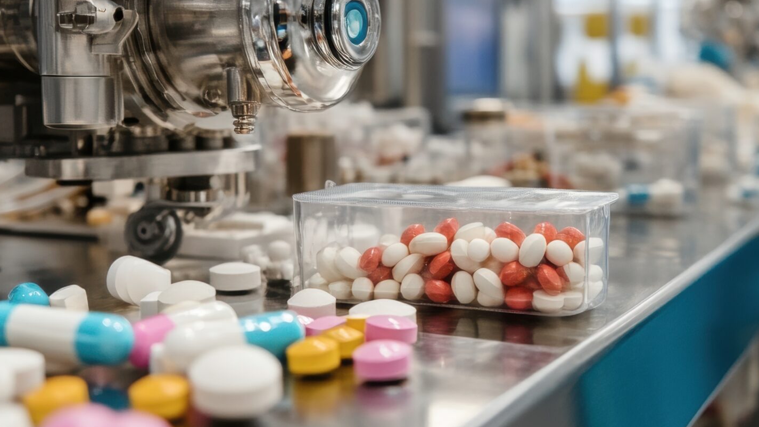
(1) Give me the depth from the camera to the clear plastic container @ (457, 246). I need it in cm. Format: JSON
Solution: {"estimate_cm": 42.9}
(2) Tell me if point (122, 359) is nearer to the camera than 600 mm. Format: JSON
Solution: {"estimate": true}
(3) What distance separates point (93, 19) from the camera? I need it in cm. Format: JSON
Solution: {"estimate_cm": 39.2}
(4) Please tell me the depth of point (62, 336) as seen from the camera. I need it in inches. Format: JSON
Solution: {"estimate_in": 13.3}
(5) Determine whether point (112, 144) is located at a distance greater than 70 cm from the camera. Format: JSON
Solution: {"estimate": false}
